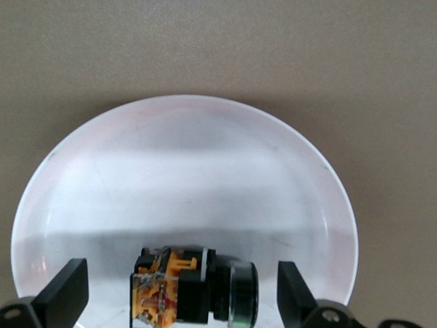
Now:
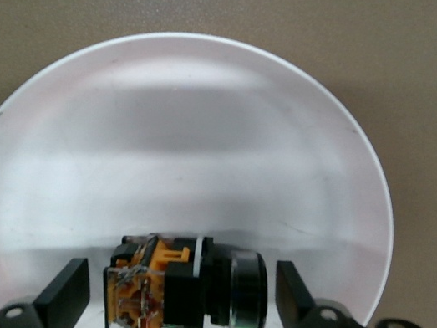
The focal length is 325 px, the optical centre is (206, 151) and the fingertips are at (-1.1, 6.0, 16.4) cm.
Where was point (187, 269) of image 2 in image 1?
[195, 275]
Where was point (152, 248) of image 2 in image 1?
[167, 258]
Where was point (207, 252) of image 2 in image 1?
[211, 261]
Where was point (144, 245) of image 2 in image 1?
[160, 256]
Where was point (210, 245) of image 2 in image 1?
[213, 256]
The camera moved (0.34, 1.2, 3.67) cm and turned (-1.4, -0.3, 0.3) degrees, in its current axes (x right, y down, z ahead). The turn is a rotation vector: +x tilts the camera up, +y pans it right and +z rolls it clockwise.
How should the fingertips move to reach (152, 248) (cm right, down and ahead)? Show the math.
In image 1: (167, 258)
Lens distortion: small
Corrected for the turn = (167, 258) rotated by (1.4, 0.3, -0.3) degrees = (170, 249)
Disparity in x = 170 - 152 = 18 px
Pixels from centre = 170 - 206 = -36 px
Depth = (focal length * move right - pixels from centre * move ahead) / disparity = (325 * 0.34 - (-36) * 3.67) / 18 = (110.5 - (-132.12)) / 18 = 242.62 / 18 = 13.5 cm
Right of the camera = (x - centre x) * depth / focal length = (152 - 206) * 13.5 / 325 = -2.2 cm
Down from the camera = (y - centre y) * depth / focal length = (248 - 151) * 13.5 / 325 = 4.0 cm
From the fingertips = (right, down, depth) - fingertips = (-2.2, 4.0, 13.5) - (-1.1, 6.0, 16.4) = (-1.1, -2.0, -2.9) cm
Is that point where the fingertips would close? no
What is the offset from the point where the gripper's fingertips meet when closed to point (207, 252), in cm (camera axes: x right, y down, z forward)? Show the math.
In image 1: (211, 261)
Lens distortion: small
Corrected for the turn = (211, 261) rotated by (1.4, 0.3, -0.3) degrees = (213, 252)
Disparity in x = 213 - 207 = 6 px, too small to triangulate
Depth by eye ≈ 14.5 cm
Right of the camera = (x - centre x) * depth / focal length = (207 - 206) * 14.5 / 325 = 0.0 cm
Down from the camera = (y - centre y) * depth / focal length = (252 - 151) * 14.5 / 325 = 4.5 cm
From the fingertips = (right, down, depth) - fingertips = (0.0, 4.5, 14.5) - (-1.1, 6.0, 16.4) = (1.1, -1.5, -1.9) cm
Is that point where the fingertips would close? maybe
